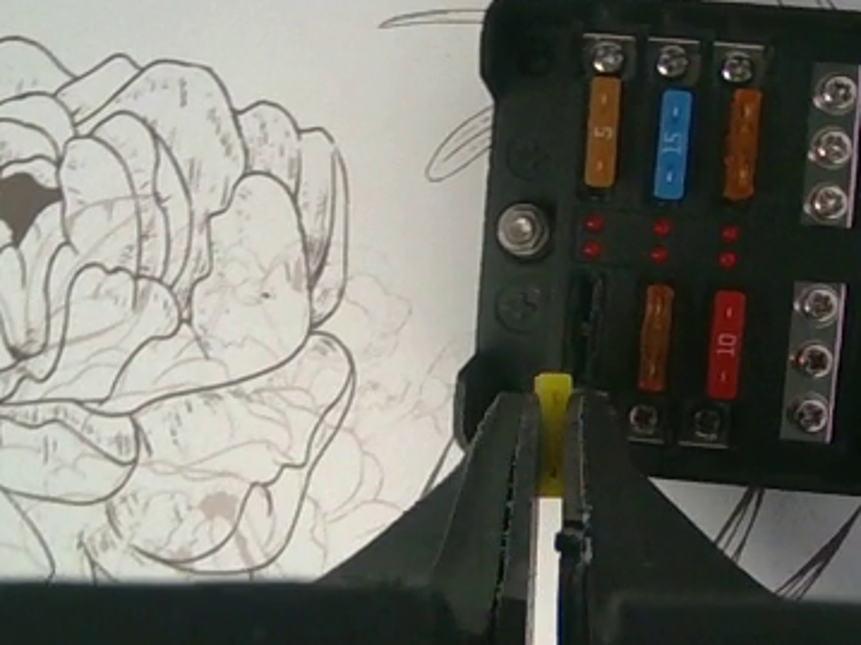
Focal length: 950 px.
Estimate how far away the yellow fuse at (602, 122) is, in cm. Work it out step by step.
Physical size ≈ 1.9 cm
Edges: (600, 188), (605, 78)
Apparent size = √((605 − 600)² + (188 − 78)²) = 110 px
Distance = focal length × physical size / apparent size = 950 × 1.9 / 110 = 16.4 cm
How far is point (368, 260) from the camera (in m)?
0.20
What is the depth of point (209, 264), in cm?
20.7
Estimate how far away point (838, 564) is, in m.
0.20
